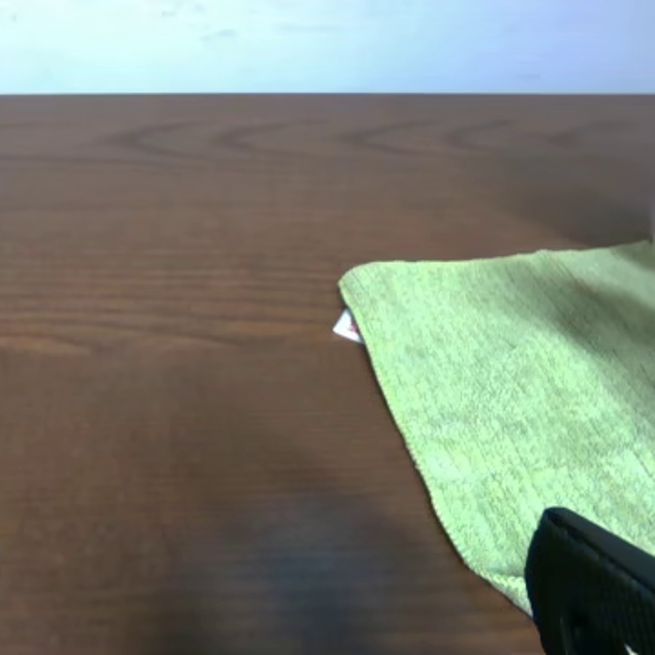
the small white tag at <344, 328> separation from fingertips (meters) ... 0.254
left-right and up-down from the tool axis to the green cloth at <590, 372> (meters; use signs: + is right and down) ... 0.186, 0.092
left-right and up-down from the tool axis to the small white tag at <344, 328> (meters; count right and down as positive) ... 0.053, 0.078
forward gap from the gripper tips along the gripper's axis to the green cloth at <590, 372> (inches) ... 8.3
